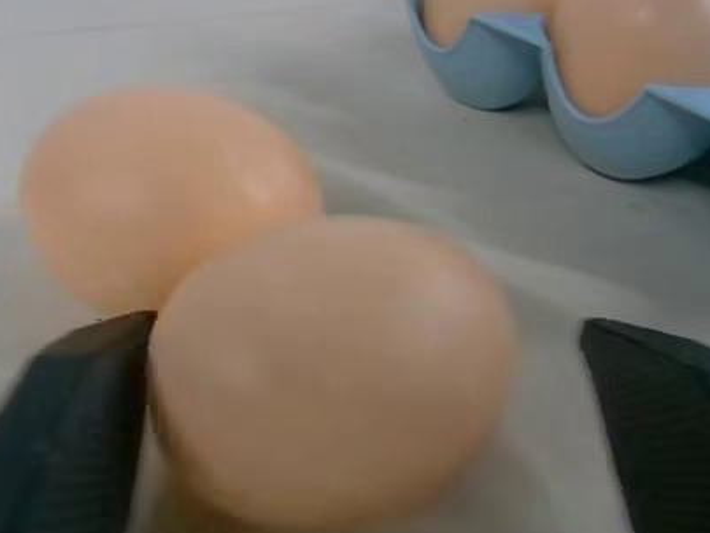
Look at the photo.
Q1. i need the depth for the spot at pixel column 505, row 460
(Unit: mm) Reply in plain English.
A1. The distance between the lens and the spot at pixel column 505, row 460 is 101 mm.

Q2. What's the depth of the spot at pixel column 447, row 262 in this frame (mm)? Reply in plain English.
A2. The spot at pixel column 447, row 262 sits 90 mm from the camera.

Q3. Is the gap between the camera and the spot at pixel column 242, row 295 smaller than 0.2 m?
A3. Yes.

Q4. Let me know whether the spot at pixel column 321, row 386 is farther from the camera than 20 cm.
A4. No.

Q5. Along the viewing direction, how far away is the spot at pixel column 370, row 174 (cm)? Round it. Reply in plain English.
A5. The camera sees the spot at pixel column 370, row 174 at a depth of 17 cm.

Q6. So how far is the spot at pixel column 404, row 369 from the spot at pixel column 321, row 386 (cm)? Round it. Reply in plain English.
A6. The spot at pixel column 404, row 369 and the spot at pixel column 321, row 386 are 1 cm apart.

